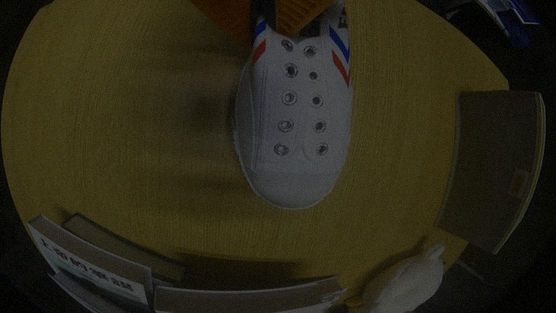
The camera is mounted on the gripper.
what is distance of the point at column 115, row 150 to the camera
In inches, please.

Roughly 7.0 inches.

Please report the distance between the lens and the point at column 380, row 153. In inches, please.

Somewhere near 9.6 inches.

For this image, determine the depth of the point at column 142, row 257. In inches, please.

Estimated at 7.4 inches.

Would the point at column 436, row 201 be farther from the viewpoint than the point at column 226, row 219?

yes

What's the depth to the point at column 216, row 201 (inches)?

I'd say 8.3 inches.

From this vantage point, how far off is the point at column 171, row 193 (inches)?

Maybe 7.9 inches.

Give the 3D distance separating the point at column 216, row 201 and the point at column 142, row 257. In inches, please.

Roughly 5.1 inches.

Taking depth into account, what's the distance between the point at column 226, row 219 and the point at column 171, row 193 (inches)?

Estimated: 2.6 inches.

